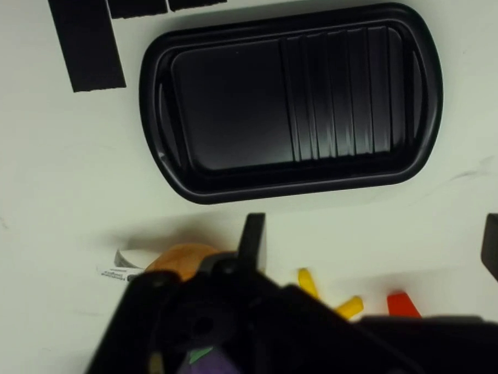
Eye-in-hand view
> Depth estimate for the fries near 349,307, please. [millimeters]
439 millimeters
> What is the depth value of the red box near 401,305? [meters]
0.426 meters
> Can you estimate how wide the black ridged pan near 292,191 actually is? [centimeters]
15.4 centimeters
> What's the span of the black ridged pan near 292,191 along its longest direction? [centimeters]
25.8 centimeters
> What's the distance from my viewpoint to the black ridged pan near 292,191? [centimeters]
37.3 centimeters
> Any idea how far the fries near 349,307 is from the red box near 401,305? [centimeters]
5.5 centimeters
